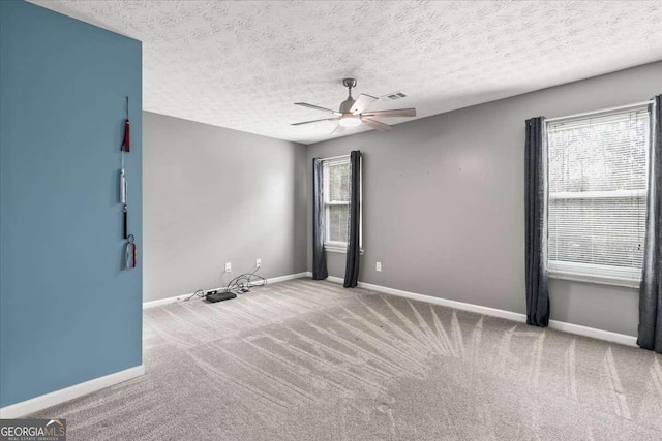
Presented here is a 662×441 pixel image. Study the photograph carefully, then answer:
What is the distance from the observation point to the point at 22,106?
1972mm

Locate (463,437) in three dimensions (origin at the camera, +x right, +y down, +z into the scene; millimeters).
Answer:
(737, 1204, 1766)

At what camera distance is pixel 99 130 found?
2258mm

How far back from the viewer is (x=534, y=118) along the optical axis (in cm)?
344

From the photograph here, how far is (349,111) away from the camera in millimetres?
3086

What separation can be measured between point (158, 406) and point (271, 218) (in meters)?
3.79

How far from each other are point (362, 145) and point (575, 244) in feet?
10.4

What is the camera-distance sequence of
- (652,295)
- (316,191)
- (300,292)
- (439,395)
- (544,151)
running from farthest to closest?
(316,191), (300,292), (544,151), (652,295), (439,395)

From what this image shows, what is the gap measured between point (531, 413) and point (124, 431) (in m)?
2.42

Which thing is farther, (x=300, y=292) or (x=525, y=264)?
(x=300, y=292)

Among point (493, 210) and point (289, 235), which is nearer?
point (493, 210)

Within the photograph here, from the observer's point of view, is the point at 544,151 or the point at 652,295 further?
the point at 544,151

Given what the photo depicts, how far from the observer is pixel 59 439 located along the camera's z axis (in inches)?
70.1

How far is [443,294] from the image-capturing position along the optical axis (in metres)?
4.30

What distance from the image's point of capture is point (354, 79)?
3.16m

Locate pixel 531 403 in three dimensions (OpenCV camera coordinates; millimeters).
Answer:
(1303, 1192, 2074)

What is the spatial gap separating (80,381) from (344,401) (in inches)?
70.7

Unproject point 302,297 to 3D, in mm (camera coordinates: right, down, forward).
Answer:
(-413, 1125, 4621)

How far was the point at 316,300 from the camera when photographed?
4.51 metres

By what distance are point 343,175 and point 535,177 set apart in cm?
305

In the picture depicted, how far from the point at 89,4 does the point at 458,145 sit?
384cm

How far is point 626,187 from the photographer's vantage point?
3014 mm

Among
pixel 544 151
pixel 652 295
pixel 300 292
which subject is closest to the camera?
pixel 652 295
